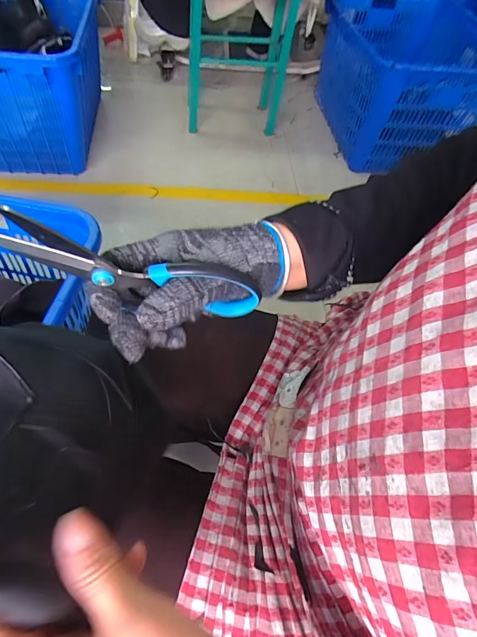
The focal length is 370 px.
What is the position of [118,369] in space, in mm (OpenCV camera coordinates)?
(-100, 43, 295)

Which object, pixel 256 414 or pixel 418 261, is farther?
pixel 256 414

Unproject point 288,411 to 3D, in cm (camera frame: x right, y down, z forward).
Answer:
(4.7, 9.4, 36.6)

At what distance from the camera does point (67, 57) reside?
1080 millimetres

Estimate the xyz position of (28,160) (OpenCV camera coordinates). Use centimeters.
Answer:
(-73.8, -54.1, 128.1)

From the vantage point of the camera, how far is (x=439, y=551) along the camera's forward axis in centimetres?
14.8

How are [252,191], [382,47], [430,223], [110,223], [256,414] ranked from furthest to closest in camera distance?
[382,47], [252,191], [110,223], [256,414], [430,223]

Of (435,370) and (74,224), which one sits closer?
(435,370)

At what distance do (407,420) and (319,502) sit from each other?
8.1 centimetres

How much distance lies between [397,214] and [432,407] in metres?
0.221

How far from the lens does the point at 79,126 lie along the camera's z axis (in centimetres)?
129.1

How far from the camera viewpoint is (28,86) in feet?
3.530

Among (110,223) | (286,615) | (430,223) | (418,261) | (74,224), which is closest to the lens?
(418,261)

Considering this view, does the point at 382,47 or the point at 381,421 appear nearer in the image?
the point at 381,421

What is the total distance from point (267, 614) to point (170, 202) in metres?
1.321

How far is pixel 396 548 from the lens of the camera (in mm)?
164

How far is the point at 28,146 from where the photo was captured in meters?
1.235

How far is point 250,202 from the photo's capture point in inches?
59.29

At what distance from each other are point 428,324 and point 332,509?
0.372 feet

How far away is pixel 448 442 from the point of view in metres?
0.162

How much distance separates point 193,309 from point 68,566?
6.37 inches

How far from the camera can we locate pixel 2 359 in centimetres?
22.2
